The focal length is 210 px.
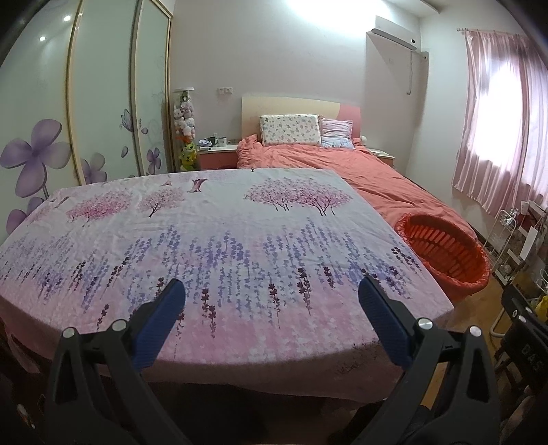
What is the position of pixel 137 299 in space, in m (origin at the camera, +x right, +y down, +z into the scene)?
(-0.176, 0.099, 0.220)

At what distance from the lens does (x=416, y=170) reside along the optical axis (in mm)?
2646

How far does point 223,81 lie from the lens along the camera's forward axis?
77.74 inches

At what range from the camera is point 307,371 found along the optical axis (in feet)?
0.600

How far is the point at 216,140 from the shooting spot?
7.261 ft

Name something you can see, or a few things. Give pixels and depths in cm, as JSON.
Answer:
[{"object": "basket", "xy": [445, 253], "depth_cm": 45.3}]

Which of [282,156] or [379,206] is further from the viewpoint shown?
[282,156]

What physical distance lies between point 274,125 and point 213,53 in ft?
3.875

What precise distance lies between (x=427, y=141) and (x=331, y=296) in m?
3.298

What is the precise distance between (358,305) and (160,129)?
2400mm

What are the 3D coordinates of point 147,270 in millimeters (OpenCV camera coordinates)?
(-185, 70, 267)

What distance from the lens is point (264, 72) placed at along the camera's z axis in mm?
1973

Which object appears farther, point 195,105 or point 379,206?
point 195,105

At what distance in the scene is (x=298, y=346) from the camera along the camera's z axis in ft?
0.631

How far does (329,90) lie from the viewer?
2161 millimetres

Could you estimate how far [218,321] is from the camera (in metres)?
0.213

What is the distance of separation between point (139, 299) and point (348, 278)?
286 millimetres
